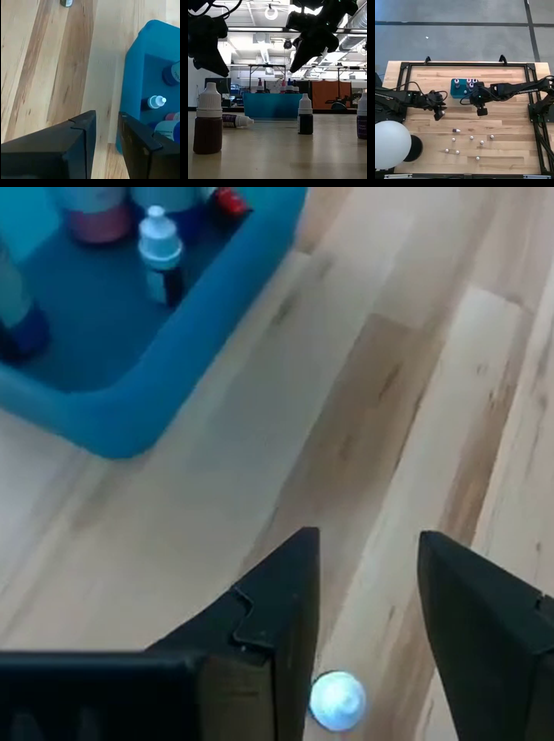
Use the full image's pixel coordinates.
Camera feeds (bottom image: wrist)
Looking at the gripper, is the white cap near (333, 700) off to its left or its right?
Left
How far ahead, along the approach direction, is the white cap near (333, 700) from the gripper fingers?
5.1 centimeters
